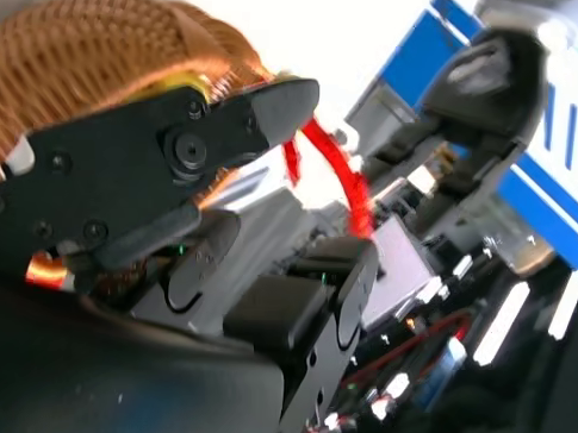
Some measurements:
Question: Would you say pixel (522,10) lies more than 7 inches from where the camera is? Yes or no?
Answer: Yes.

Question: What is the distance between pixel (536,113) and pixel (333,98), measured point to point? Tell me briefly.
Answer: 15 inches or so.

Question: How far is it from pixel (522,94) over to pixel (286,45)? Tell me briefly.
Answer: Best guess: 9 inches.

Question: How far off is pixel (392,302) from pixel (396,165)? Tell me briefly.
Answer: The distance is about 64 inches.

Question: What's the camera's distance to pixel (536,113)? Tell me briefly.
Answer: Roughly 13 inches from the viewpoint.

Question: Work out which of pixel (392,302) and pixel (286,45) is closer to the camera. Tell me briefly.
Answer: Pixel (286,45) is closer to the camera.

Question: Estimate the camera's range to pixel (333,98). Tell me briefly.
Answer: Looks like 27 inches.

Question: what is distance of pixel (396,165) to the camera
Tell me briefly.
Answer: It's roughly 14 inches from the lens.

